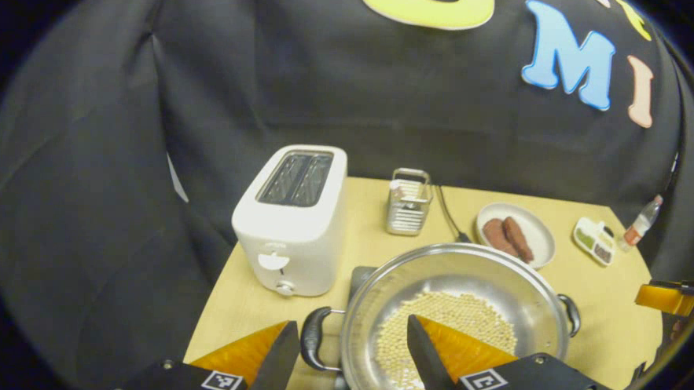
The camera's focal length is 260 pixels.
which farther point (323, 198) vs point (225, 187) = Point (225, 187)
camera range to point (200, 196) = 76 centimetres
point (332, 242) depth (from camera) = 32 centimetres
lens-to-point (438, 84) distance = 49 centimetres
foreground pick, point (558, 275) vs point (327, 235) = Point (327, 235)
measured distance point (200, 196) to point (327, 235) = 67 centimetres
